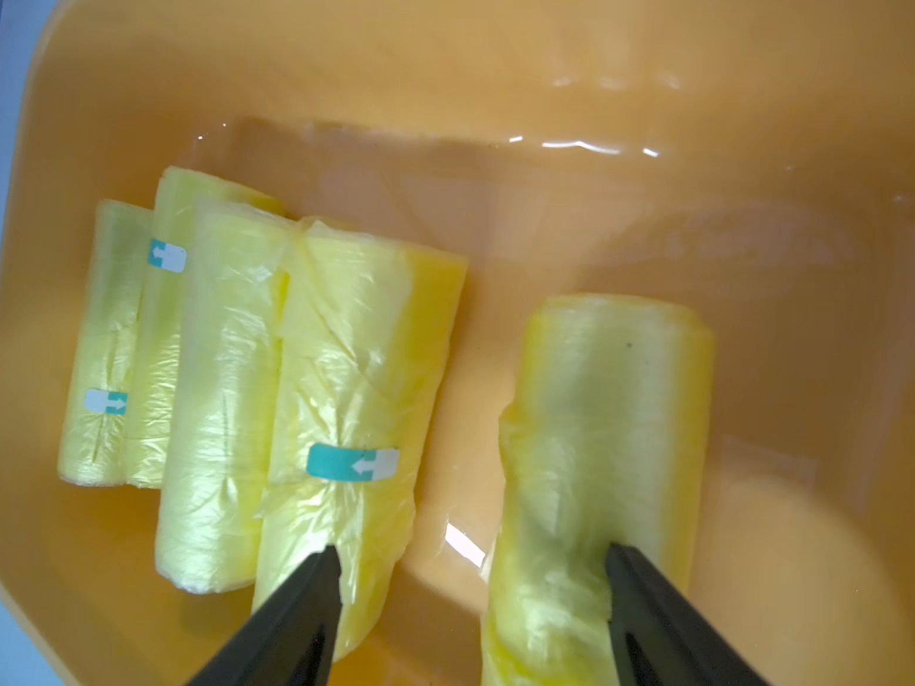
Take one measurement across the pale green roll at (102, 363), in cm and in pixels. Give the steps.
Real size: about 13.1 cm
Opposite edges: (90, 485), (119, 202)
Apparent size = sqrt((119 - 90)^2 + (485 - 202)^2) = 284 px
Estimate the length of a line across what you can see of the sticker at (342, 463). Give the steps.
Real size: about 2.9 cm
Opposite edges: (307, 461), (397, 467)
Apparent size = sqrt((397 - 307)^2 + (467 - 461)^2) = 90 px
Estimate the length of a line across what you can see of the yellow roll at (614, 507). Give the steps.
Real size: about 4.9 cm
Opposite edges: (504, 497), (696, 515)
Apparent size = sqrt((696 - 504)^2 + (515 - 497)^2) = 193 px
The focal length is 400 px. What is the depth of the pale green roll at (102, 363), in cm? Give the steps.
Depth = focal length * real size / apparent size = 400 * 13.1 / 284 = 18.5 cm
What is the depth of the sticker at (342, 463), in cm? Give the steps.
Depth = focal length * real size / apparent size = 400 * 2.9 / 90 = 12.9 cm
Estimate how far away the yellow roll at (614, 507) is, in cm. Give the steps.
Depth = focal length * real size / apparent size = 400 * 4.9 / 193 = 10.2 cm
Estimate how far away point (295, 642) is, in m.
0.080
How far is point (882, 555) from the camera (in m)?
0.113
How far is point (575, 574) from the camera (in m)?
0.097
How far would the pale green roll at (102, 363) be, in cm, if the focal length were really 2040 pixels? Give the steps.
Depth = focal length * real size / apparent size = 2040 * 13.1 / 284 = 94.1 cm
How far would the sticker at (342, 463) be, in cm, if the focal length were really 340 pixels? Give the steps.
Depth = focal length * real size / apparent size = 340 * 2.9 / 90 = 11.0 cm
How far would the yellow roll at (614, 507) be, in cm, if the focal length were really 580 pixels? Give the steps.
Depth = focal length * real size / apparent size = 580 * 4.9 / 193 = 14.7 cm
